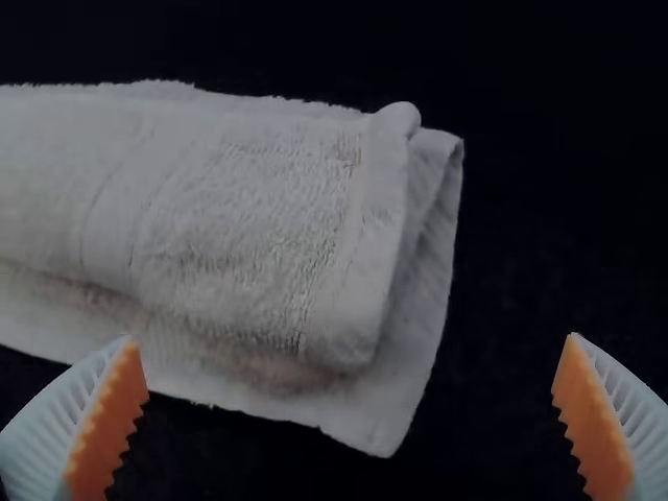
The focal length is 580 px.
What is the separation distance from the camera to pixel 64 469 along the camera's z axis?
0.264 ft

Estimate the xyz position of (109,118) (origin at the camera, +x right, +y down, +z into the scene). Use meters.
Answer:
(-0.077, -0.047, 0.172)

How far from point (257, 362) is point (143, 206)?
0.05 m

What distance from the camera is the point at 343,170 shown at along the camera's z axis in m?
0.15

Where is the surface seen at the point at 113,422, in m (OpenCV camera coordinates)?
(-0.045, 0.031, 0.101)

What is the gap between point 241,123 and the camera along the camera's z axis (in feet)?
0.54

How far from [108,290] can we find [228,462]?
67 mm

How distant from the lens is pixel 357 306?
0.13 metres

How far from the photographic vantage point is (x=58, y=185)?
158 mm

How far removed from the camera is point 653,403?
0.09 meters

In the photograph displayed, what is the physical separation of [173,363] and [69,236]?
0.05 metres

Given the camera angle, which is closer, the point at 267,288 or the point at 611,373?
the point at 611,373

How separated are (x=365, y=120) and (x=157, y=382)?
96 millimetres

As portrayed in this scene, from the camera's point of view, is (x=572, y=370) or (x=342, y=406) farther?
(x=342, y=406)

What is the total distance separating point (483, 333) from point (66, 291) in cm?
13.4

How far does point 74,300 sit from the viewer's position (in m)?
0.17

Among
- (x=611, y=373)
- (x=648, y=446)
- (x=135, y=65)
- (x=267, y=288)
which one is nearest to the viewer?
(x=648, y=446)

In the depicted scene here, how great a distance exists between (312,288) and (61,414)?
0.07 m

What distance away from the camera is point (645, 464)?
0.266ft

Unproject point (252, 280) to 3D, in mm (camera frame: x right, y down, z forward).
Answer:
(-22, 5, 141)

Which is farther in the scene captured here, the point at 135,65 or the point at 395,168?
the point at 135,65

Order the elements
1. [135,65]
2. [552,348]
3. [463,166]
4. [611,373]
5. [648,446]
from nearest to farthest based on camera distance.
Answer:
[648,446], [611,373], [552,348], [463,166], [135,65]

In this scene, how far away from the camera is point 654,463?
0.08 metres
